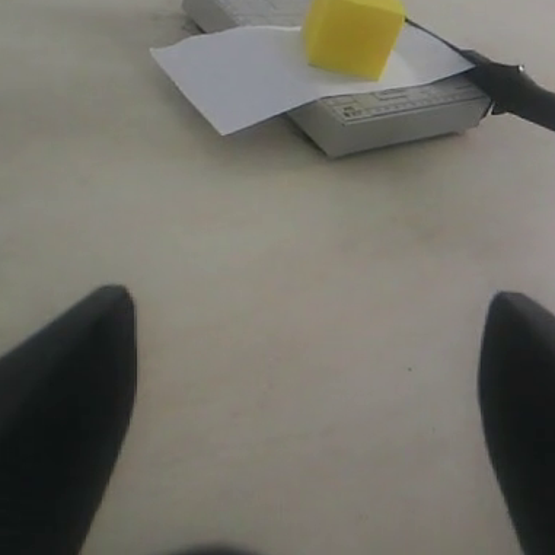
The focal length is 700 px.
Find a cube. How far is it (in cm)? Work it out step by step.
Position in the image: (354, 22)
Opposite edges: (310, 11), (396, 37)
Size in pixels = √((396 − 310)² + (37 − 11)²) = 90 px
Actual size ≈ 7.1 cm
Distance = focal length × actual size / size in pixels = 700 × 7.1 / 90 = 55.2 cm
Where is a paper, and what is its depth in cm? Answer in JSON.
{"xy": [243, 76], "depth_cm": 52.0}
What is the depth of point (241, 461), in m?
0.314
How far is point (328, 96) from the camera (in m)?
0.521
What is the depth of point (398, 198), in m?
0.511
